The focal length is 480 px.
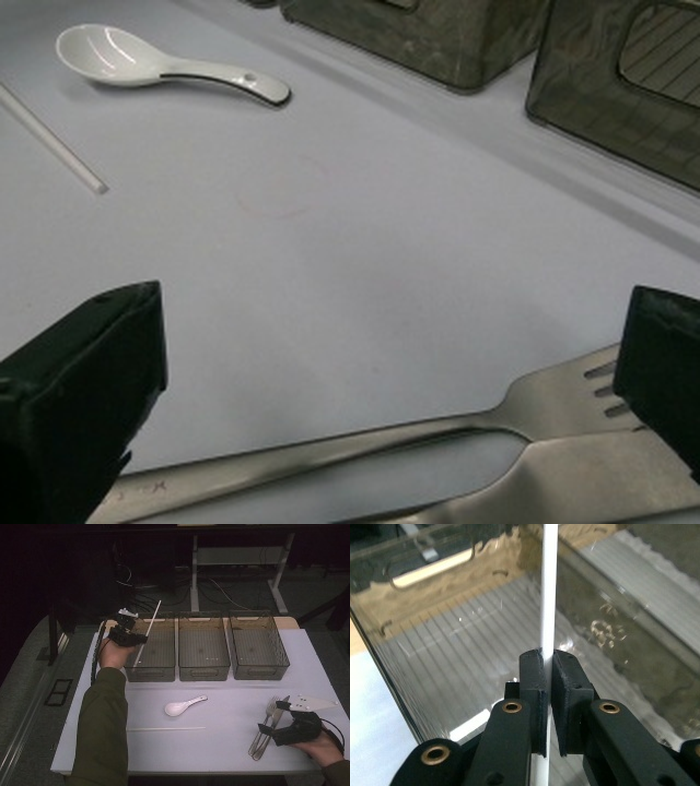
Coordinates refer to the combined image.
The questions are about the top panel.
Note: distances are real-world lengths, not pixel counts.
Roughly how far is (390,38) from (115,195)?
154 mm

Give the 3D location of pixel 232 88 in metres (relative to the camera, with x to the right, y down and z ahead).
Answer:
(-0.062, -0.092, 0.249)

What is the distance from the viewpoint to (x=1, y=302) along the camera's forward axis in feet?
0.569

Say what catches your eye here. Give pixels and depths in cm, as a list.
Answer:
- forks (535, 430): 12.9 cm

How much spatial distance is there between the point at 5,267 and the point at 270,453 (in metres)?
0.136

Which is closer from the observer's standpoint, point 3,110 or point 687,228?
point 687,228

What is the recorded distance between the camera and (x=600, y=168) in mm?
192

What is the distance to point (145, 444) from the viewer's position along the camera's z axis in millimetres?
136

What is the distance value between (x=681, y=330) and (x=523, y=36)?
201 mm

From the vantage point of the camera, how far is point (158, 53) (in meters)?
0.257

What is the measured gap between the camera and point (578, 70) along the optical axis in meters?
0.188

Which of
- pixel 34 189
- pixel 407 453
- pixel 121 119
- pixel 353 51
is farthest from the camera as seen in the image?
pixel 353 51

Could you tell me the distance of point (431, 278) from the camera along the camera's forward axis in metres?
0.164

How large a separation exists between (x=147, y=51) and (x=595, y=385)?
0.874 ft

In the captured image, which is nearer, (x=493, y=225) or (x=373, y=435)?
(x=373, y=435)

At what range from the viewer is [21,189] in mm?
213

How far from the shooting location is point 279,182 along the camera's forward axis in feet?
0.659

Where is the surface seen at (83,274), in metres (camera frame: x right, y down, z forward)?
(-0.101, 0.005, 0.178)
